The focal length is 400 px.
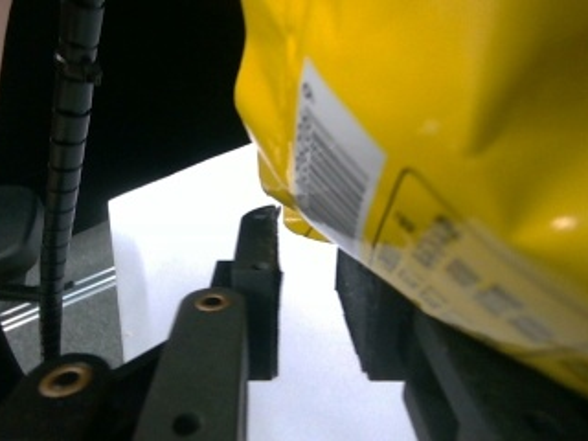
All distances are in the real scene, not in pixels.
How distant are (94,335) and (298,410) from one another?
3.317 ft

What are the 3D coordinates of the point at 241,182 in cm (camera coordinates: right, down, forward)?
(-4.5, -3.2, 34.2)

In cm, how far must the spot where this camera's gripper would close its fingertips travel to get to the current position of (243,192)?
22.8

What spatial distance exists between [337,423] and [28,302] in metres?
1.24

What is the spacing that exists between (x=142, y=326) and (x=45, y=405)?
22.7 cm

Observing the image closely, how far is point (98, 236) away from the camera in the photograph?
1.31m

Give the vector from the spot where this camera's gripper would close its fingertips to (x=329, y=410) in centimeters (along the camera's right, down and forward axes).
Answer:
(1.4, 9.2, 9.4)

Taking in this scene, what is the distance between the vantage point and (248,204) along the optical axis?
1.058 feet

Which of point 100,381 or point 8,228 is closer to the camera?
point 100,381

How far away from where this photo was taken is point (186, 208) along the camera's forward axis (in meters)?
0.33

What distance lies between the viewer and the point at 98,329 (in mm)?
1053

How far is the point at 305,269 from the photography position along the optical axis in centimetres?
27.0

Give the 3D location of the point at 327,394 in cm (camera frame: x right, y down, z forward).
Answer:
(1.8, 9.2, 21.3)

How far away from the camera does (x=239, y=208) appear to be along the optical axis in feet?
1.06

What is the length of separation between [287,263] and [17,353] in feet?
3.62

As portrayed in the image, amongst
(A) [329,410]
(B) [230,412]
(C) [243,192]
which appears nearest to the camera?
(B) [230,412]

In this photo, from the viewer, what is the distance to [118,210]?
13.67 inches

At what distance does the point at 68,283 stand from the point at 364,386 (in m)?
1.22

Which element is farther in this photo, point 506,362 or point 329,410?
point 329,410

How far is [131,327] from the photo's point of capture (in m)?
0.26

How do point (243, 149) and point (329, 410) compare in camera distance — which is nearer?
point (329, 410)

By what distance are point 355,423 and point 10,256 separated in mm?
209

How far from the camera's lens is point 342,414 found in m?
0.20

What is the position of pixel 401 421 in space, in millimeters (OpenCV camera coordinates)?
(52, 98, 196)

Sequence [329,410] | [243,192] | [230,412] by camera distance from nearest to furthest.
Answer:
[230,412]
[329,410]
[243,192]

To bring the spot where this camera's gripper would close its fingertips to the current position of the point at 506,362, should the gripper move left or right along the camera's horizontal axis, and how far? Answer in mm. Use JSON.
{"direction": "right", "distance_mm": 27}

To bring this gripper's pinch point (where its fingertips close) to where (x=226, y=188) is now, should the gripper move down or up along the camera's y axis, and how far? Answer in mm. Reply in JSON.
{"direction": "up", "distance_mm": 34}
